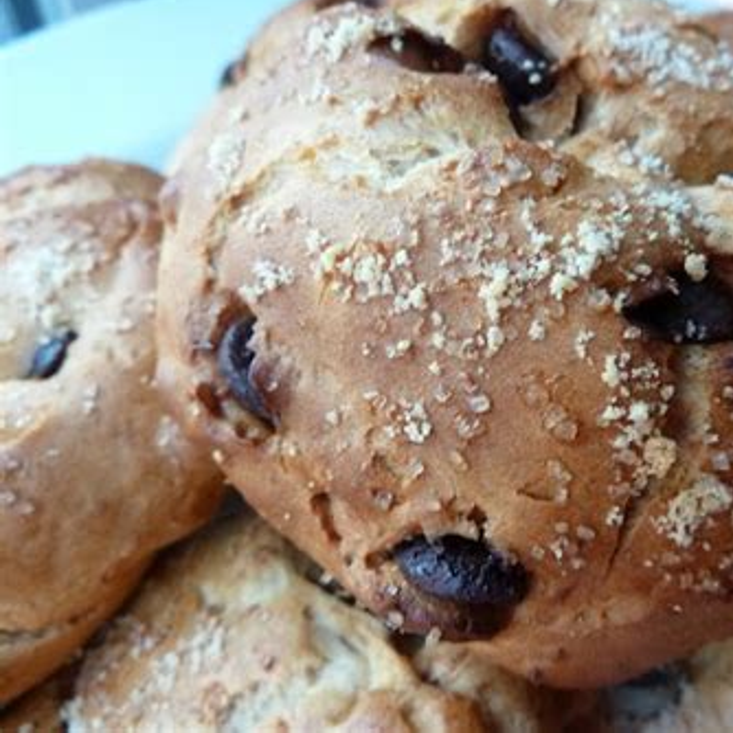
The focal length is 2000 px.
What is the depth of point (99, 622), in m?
0.228
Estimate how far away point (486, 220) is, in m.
0.199
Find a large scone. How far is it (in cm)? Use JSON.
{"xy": [529, 352], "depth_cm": 19.7}
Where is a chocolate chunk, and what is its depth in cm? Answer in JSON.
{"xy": [461, 571], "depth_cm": 19.9}
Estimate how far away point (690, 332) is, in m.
0.202
